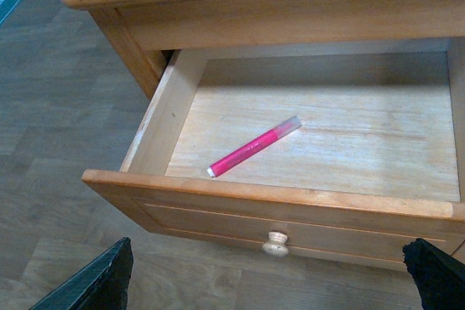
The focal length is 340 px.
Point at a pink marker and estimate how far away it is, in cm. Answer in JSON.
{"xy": [253, 146], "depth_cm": 40.7}
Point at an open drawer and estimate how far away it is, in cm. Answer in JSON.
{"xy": [220, 209], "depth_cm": 30.2}
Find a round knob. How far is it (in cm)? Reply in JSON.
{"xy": [276, 241], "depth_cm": 31.3}
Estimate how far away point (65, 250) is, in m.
0.79
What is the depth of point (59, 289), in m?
0.07
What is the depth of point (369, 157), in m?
0.37
